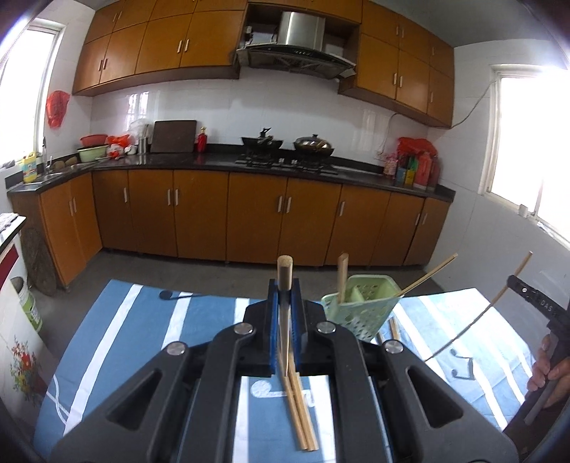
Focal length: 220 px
> The spot at pixel (319, 246) and the spot at pixel (259, 133): distance? I need it in meters.
~1.06m
> What's the depth to the spot at pixel (463, 254)? I need it in meters.
~1.41m
> Next: the spot at pixel (259, 133) or the spot at pixel (365, 336), which is closer to the camera?
The spot at pixel (365, 336)
> From where this photo was taken, how far away is the spot at pixel (159, 176)? I need it in meters.
~1.24m
> Guess how far the spot at pixel (331, 280) is from the lens. I need it in meters.
~1.62m
